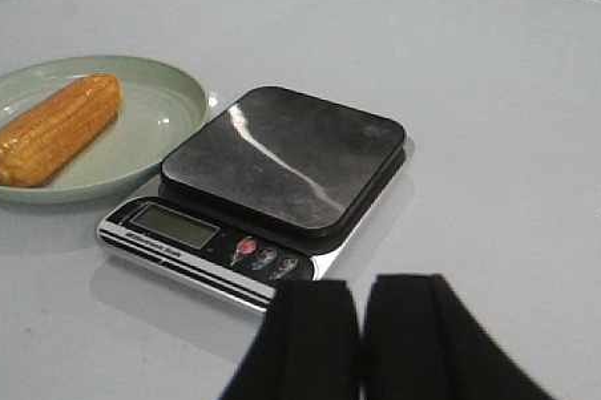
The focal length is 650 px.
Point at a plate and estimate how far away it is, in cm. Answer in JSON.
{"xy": [165, 102], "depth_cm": 56.6}
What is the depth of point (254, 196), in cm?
42.1
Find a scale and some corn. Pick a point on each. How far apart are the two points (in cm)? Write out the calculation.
Scale: at (253, 206), depth ≈ 41.2 cm
Corn: at (28, 149), depth ≈ 45.0 cm
Difference in the image plane ≈ 16.2 cm
Depth difference = 45.0 − 41.2 = 3.8 cm
Distance = √(difference in the image plane² + depth difference²) = √(16.2² + 3.8²) = 16.6 cm
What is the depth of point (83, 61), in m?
0.59
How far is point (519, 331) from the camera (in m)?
0.39
